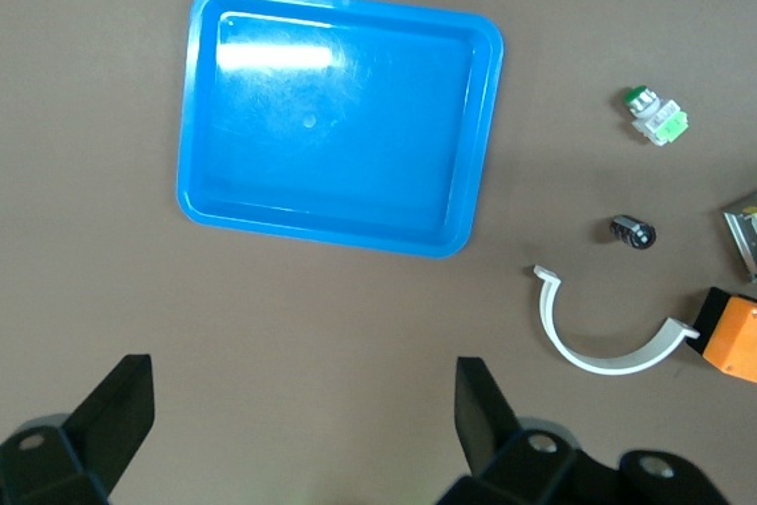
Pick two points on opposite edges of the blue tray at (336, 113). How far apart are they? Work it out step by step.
Actual span ≈ 33.2 cm
Edge pixels: (184, 98), (486, 140)
Apparent span = √((486 - 184)² + (140 - 98)²) = 305 px
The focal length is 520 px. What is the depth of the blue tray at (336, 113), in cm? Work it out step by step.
Depth = focal length · actual span / apparent span = 520 · 33.2 / 305 = 56.6 cm
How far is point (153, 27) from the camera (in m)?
0.576
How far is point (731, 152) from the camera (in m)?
0.567
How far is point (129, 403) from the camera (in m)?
0.135
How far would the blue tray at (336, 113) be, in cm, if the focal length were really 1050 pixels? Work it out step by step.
Depth = focal length · actual span / apparent span = 1050 · 33.2 / 305 = 114.3 cm
